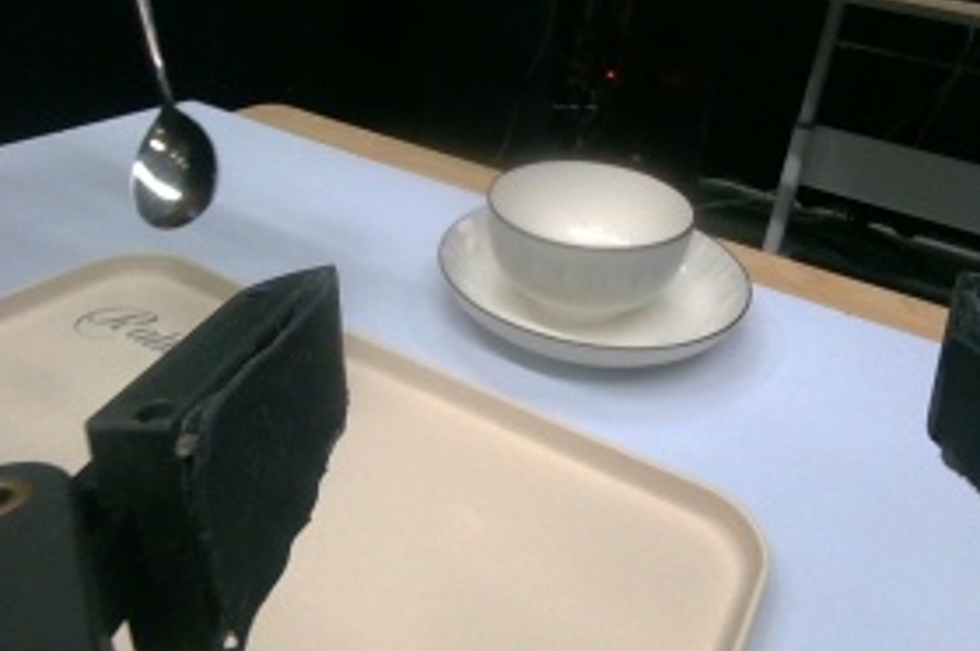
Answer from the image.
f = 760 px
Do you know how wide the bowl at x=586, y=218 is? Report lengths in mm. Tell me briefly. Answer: The bowl at x=586, y=218 has a width of 100 mm.
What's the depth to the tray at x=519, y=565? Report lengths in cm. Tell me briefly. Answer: The tray at x=519, y=565 appears at a camera distance of 28 cm.
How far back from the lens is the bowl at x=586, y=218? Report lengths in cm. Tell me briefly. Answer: Measured from the camera, the bowl at x=586, y=218 is 47 cm away.
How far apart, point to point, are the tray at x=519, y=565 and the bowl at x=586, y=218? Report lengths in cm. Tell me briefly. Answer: The tray at x=519, y=565 and the bowl at x=586, y=218 are 23 cm apart.
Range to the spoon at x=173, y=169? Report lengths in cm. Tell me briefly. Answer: The z-distance from the camera to the spoon at x=173, y=169 is 30 cm.
